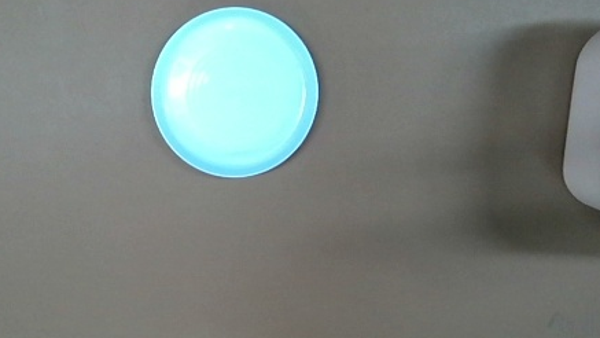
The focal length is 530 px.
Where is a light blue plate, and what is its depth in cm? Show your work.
Pixel: (235, 89)
Edges: (234, 8), (234, 176)
Apparent span = 176 - 8 = 168 px
Physical span: about 18.3 cm
Depth = focal length * physical span / apparent span = 530 * 18.3 / 168 = 57.7 cm
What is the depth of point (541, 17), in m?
0.57
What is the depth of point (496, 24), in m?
0.57
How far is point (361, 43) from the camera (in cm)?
58.7
